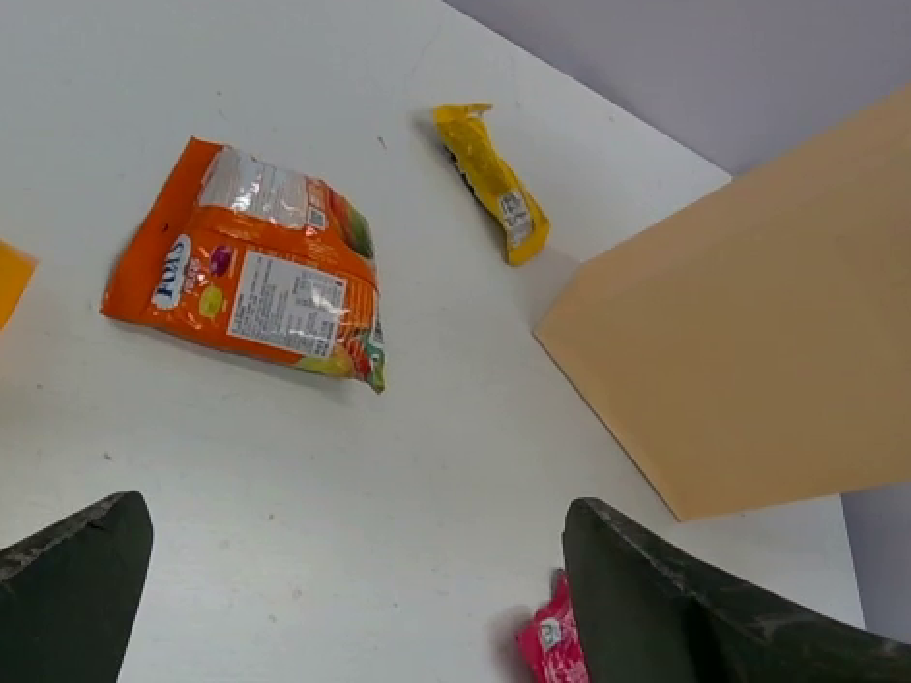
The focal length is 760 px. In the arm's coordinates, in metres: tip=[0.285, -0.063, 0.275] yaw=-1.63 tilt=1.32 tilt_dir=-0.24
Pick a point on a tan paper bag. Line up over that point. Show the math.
Tan paper bag: pixel (795, 341)
Going straight down, the gripper lands at: (46, 629)
Offset right in the picture ≈ 0.370 m
Offset up in the picture ≈ 0.183 m
Picture right, in the arm's axes = (cos(yaw), sin(yaw)) = (cos(-1.63), sin(-1.63)) = (-0.059, -0.998)
Picture up, in the arm's axes = (-sin(yaw), cos(yaw)) = (0.998, -0.059)
Move = offset right × picture right + offset up × picture up = 0.370 × (-0.059, -0.998) + 0.183 × (0.998, -0.059) = (0.161, -0.380) m
New position = tip + move = (0.285, -0.063) + (0.161, -0.380) = (0.446, -0.443) m
Length of the move = √(0.161² + (-0.380)²) = 0.413 m
Lined up before the move (within 0.02 m)? 0.413 ≥ 0.02, so no
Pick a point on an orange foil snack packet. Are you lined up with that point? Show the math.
Orange foil snack packet: pixel (246, 260)
Going straight down, the gripper lands at: (46, 629)
Offset right in the picture ≈ 0.064 m
Offset up in the picture ≈ 0.200 m
Picture right, in the arm's axes = (cos(yaw), sin(yaw)) = (cos(-1.63), sin(-1.63)) = (-0.059, -0.998)
Picture up, in the arm's axes = (-sin(yaw), cos(yaw)) = (0.998, -0.059)
Move = offset right × picture right + offset up × picture up = 0.064 × (-0.059, -0.998) + 0.200 × (0.998, -0.059) = (0.196, -0.076) m
New position = tip + move = (0.285, -0.063) + (0.196, -0.076) = (0.481, -0.139) m
Length of the move = √(0.196² + (-0.076)²) = 0.210 m
Lined up (within 0.02 m)? 0.210 ≥ 0.02, so no
